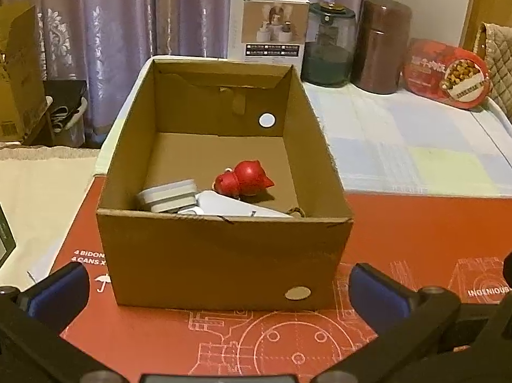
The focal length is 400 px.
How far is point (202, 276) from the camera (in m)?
0.355
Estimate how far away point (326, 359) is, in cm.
34.6
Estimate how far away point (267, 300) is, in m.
0.379
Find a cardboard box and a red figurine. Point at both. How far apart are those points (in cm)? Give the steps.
Cardboard box: pixel (195, 116), depth: about 63.3 cm
Red figurine: pixel (246, 179), depth: about 51.4 cm
Difference in the image plane: about 12.0 cm
Depth difference = 63.3 - 51.4 = 11.9 cm
Distance = sqrt(difference in the image plane^2 + depth difference^2) = sqrt(12.0^2 + 11.9^2) = 16.9 cm
